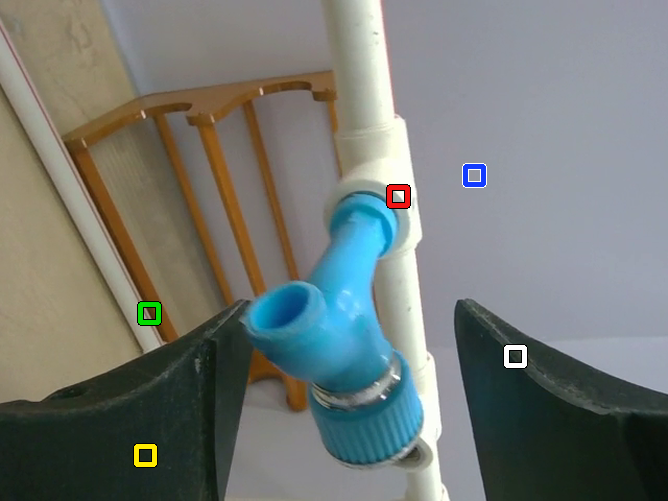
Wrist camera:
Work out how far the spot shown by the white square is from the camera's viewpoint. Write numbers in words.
nine centimetres

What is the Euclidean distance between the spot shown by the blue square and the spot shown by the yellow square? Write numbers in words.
sixty-one centimetres

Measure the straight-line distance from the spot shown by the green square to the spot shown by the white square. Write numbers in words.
sixty centimetres

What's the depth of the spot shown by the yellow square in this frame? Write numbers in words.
seven centimetres

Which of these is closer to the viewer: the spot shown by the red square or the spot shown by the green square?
the spot shown by the red square

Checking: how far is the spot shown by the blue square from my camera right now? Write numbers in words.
sixty-two centimetres

